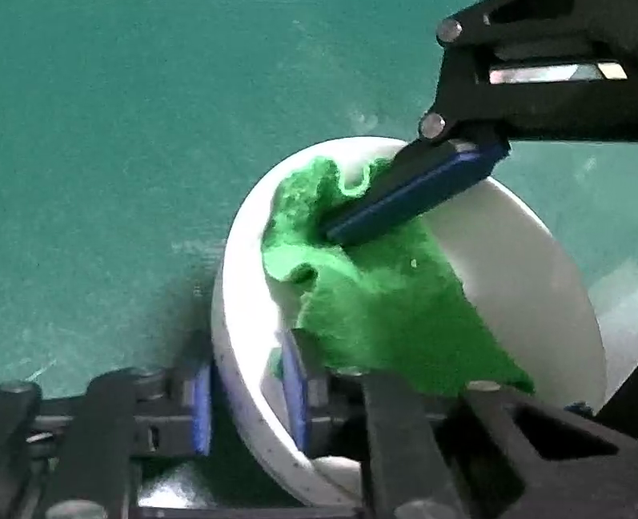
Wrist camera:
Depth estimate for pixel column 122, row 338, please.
About 17.0 cm.

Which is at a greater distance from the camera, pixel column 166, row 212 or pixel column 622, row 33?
Pixel column 166, row 212.

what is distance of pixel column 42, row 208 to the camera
About 18.1 cm.

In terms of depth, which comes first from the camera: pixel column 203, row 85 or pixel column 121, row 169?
Pixel column 121, row 169.

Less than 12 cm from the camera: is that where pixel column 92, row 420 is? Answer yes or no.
Yes.

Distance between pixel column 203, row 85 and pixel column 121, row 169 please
About 6.0 cm.

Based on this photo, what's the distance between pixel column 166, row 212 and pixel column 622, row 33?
About 15.2 cm.

